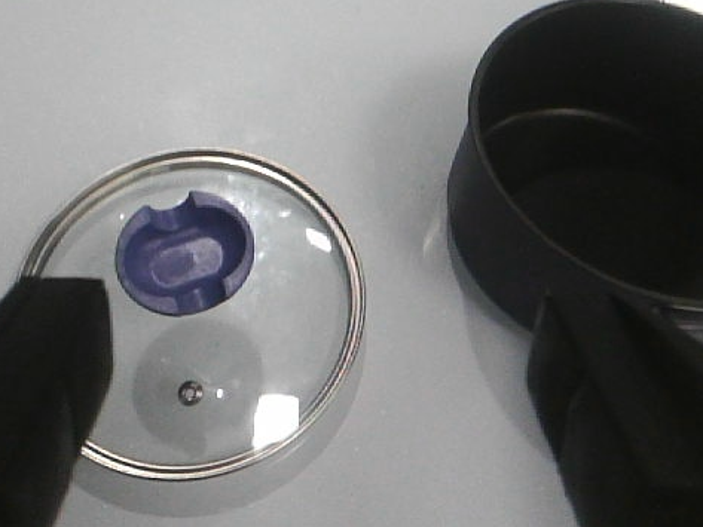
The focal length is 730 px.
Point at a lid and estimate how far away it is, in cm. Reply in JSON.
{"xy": [228, 264], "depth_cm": 32.6}
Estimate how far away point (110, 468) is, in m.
0.323
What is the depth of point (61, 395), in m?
0.086
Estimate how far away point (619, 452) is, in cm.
7.9
